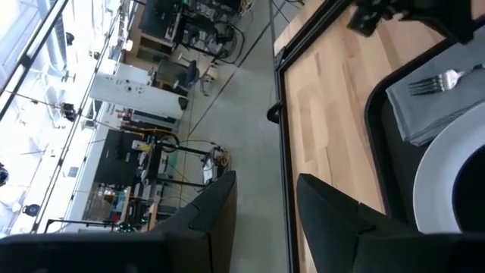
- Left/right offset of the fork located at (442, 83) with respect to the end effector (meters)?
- It comes to 0.281 m to the right.
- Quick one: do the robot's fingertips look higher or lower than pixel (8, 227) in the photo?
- The robot's fingertips are higher in the photo.
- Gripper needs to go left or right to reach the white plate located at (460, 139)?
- Right!
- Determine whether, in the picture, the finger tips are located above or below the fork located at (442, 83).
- The finger tips appear below the fork located at (442, 83) in the picture.
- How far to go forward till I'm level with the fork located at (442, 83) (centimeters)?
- 27.1 cm.
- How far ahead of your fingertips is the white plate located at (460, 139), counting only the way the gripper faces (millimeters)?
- Approx. 209 mm.
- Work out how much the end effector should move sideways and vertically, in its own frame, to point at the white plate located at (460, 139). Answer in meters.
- Move 0.277 m to the right and 0.057 m down.
